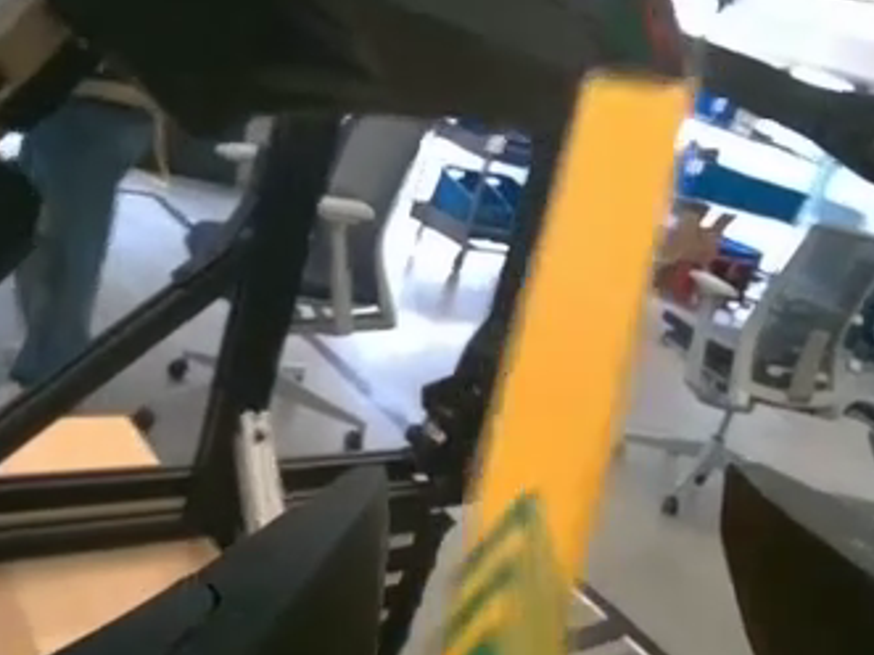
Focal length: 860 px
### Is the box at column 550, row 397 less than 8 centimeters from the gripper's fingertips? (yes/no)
Yes.

